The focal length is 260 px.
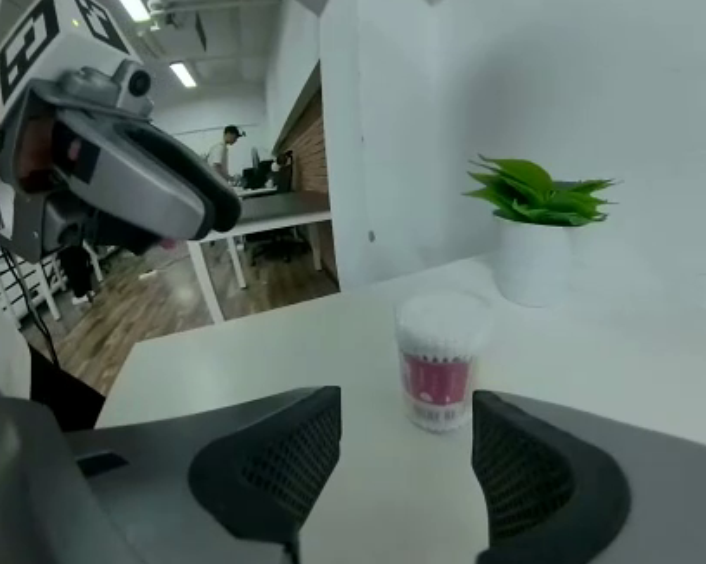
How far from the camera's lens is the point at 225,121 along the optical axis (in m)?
4.358

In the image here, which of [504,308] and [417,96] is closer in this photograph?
[504,308]

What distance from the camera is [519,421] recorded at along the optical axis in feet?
0.194

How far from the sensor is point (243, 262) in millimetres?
3270

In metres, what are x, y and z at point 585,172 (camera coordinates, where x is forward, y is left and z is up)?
(0.264, -0.327, 0.159)

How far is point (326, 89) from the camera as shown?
0.774m

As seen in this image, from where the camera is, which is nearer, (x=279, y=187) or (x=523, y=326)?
(x=523, y=326)

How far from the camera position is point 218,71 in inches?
151.56

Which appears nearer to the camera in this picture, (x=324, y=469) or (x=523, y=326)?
(x=324, y=469)

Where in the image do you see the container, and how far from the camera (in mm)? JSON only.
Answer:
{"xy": [440, 365], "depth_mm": 123}

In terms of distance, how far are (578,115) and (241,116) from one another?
560.4 centimetres

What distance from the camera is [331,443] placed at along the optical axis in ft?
0.312

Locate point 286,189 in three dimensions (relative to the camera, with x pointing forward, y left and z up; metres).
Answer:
(3.025, 0.810, 1.082)

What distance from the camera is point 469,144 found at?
0.474m

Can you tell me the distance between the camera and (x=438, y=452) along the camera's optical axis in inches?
5.49

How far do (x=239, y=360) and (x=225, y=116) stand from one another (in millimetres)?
5654

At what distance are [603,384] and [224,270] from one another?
11.139 ft

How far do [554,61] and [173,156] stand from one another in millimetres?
499
